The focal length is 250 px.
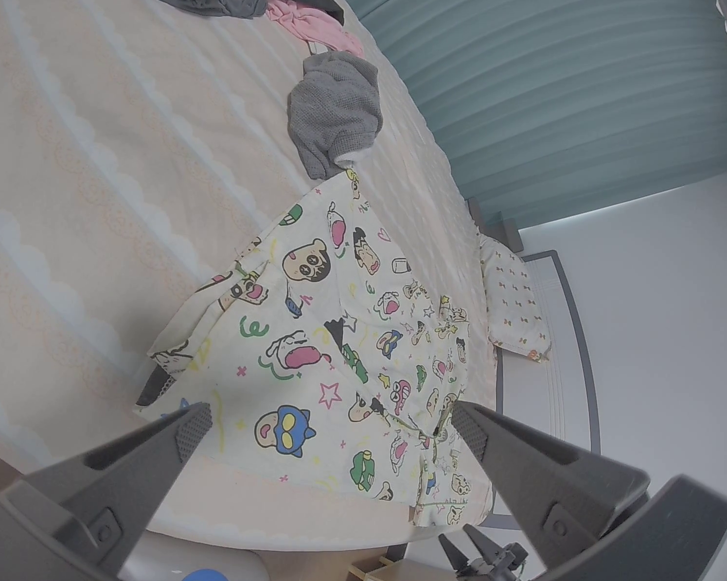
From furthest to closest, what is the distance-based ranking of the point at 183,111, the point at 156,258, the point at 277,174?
the point at 277,174
the point at 183,111
the point at 156,258

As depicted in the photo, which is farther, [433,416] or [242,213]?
[433,416]

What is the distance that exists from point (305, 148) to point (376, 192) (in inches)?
6.55

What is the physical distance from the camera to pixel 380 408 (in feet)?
0.85

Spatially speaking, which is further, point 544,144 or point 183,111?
point 544,144

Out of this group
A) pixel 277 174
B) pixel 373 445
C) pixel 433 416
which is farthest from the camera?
pixel 433 416

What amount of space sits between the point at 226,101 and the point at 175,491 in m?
0.33

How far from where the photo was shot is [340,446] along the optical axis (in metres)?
0.22

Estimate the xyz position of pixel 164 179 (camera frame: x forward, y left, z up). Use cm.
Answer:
(13.6, 14.0, 8.1)

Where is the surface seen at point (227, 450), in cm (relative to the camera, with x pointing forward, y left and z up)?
(13.4, 8.6, -10.7)

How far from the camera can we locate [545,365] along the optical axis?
1.06 meters

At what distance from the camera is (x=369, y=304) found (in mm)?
316

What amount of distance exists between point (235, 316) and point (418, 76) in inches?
61.76

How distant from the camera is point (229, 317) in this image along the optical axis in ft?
0.46

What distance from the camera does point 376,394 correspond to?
270 millimetres

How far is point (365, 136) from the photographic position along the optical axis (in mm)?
278

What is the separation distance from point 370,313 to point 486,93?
1509mm

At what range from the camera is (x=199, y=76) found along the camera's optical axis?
0.16 metres

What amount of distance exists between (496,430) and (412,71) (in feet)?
5.28

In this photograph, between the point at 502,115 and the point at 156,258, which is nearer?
the point at 156,258

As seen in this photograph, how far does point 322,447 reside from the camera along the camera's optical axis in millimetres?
199

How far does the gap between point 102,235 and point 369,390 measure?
26.6 cm

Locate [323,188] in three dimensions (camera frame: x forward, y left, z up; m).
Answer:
(0.270, 0.044, 0.116)
